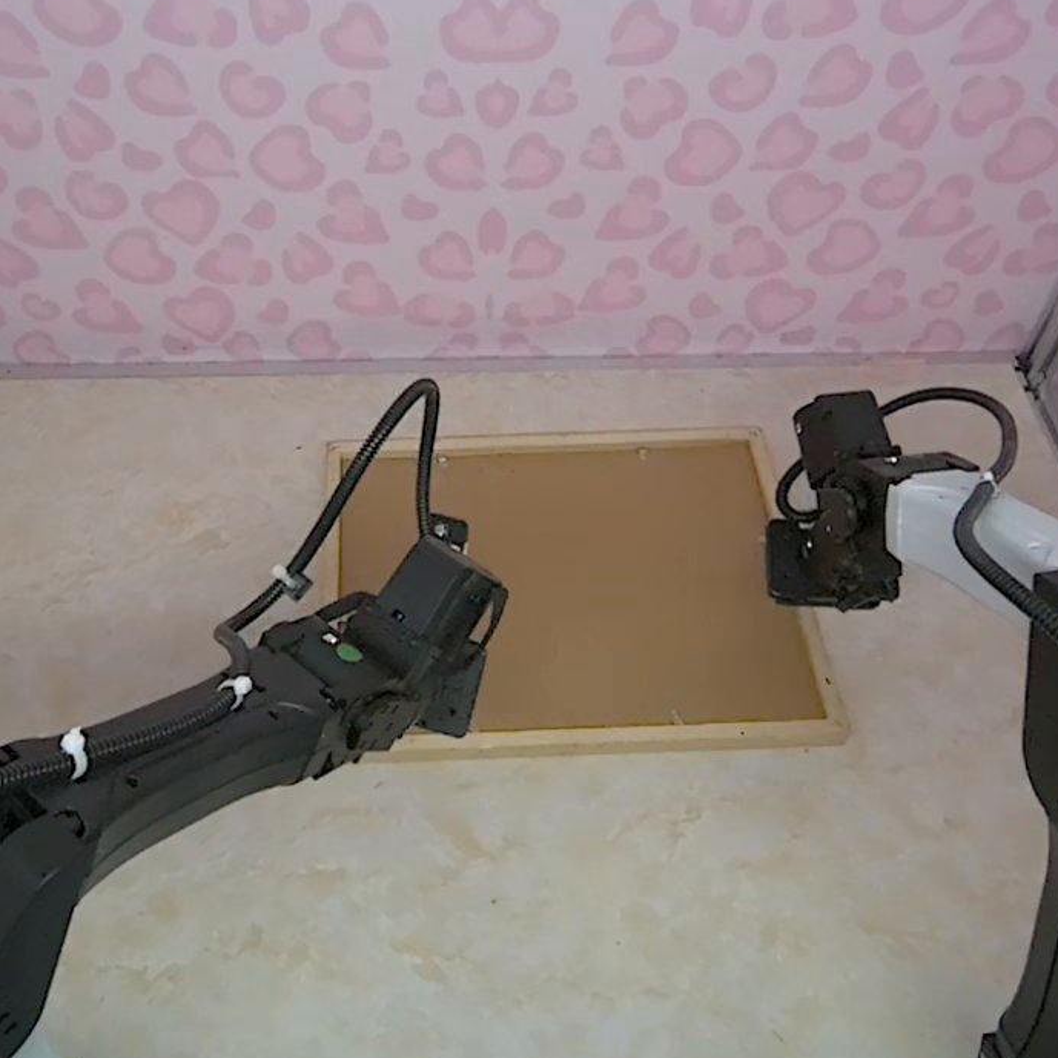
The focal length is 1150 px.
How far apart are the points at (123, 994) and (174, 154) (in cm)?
71.1
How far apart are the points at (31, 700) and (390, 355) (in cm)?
51.4
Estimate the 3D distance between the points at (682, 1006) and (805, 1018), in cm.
8.8
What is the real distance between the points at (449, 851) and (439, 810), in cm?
3.4
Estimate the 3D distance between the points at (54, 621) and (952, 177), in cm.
93.9
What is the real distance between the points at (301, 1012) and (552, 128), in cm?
76.8
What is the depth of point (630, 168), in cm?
108.2
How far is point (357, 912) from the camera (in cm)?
87.2
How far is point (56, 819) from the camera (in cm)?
46.9
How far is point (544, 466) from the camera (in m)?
1.130
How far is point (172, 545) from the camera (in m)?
1.085
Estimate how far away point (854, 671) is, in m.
0.988
